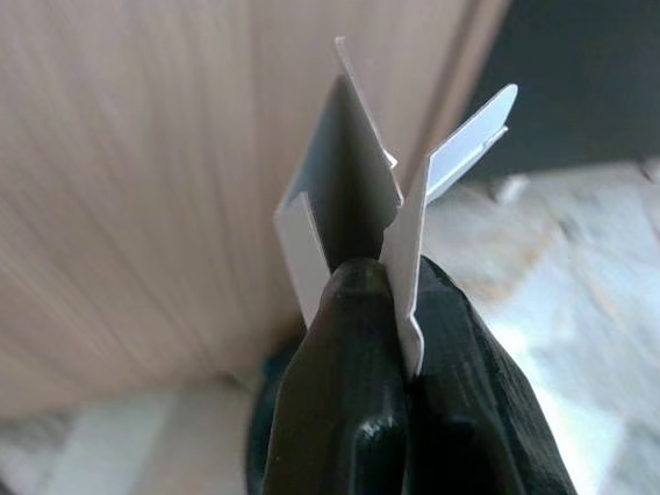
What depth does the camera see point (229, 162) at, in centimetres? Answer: 26.6 cm
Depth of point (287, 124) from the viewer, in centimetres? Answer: 25.3 cm
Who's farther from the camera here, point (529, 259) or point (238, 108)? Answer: Point (529, 259)
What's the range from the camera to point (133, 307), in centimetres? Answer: 37.9 cm
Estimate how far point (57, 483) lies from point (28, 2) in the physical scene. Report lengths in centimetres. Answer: 66.7 cm
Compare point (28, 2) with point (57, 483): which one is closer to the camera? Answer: Point (28, 2)
